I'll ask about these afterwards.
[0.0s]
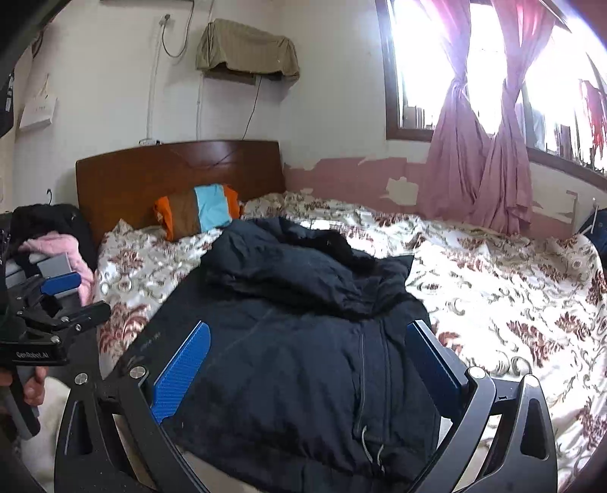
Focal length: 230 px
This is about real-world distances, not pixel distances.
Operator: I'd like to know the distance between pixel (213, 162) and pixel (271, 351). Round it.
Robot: approximately 52 inches
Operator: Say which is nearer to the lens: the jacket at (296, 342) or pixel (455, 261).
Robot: the jacket at (296, 342)
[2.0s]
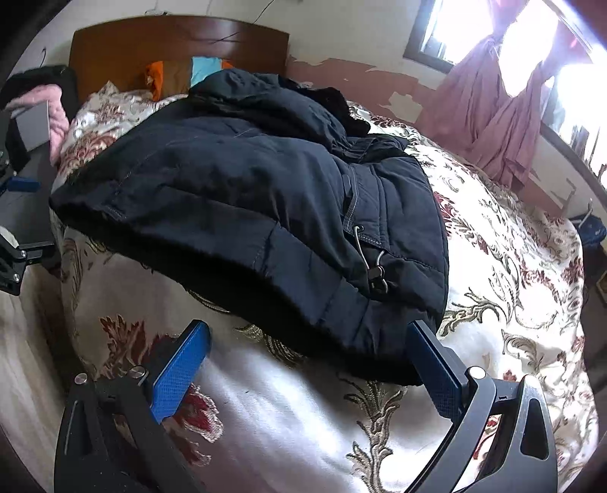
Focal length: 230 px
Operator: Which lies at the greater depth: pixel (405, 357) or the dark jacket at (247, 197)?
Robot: the dark jacket at (247, 197)
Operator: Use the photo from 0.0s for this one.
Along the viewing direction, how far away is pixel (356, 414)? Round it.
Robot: approximately 8 inches
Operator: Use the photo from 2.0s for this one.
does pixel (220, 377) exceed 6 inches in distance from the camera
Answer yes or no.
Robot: no
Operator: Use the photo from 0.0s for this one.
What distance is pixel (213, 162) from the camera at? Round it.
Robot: approximately 51 inches
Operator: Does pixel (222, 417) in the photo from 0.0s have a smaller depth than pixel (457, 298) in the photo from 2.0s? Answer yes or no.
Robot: no
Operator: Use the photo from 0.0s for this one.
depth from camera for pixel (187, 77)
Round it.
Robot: approximately 40 inches
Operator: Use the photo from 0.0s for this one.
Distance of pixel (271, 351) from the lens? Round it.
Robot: approximately 11 inches
